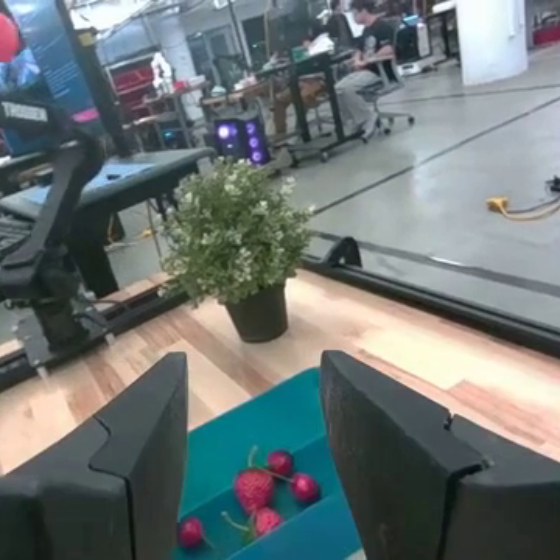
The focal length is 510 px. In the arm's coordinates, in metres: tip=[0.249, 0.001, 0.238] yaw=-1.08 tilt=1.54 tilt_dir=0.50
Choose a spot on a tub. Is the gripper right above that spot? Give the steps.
Tub: at (255, 464)
Spot straight below the gripper: below the image
Gap right in the image ≈ -0.036 m
Gap up in the image ≈ 0.245 m
Image right, in the arm's axes = (cos(yaw), sin(yaw)) = (cos(-1.08), sin(-1.08)) = (0.471, -0.882)
Image up, in the arm's axes = (-sin(yaw), cos(yaw)) = (0.882, 0.471)
Move = gap right * image right + gap up * image up = -0.036 * (0.471, -0.882) + 0.245 * (0.882, 0.471) = (0.199, 0.147) m
New position = tip + move = (0.249, 0.001) + (0.199, 0.147) = (0.448, 0.148) m
Distance to move = sqrt(0.199^2 + 0.147^2) = 0.247 m
Lined up (within 0.02 m)? 0.247 >= 0.02, so no
